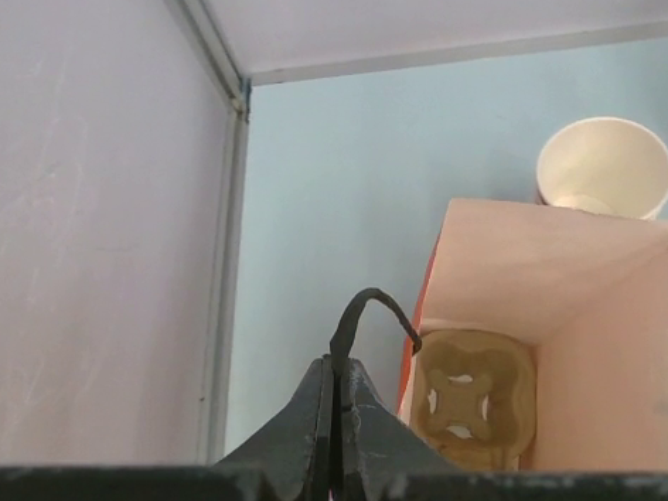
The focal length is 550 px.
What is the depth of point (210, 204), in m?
0.630
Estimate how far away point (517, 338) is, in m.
0.425
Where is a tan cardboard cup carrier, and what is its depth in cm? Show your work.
Position in the image: (473, 396)
Opposite edges: (414, 395), (535, 405)
Span in pixels = sqrt((535 - 414)^2 + (405 - 395)^2) = 121 px
Real span: about 9.0 cm
Depth = focal length * real span / span in pixels = 550 * 9.0 / 121 = 40.9 cm
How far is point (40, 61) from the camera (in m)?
0.365
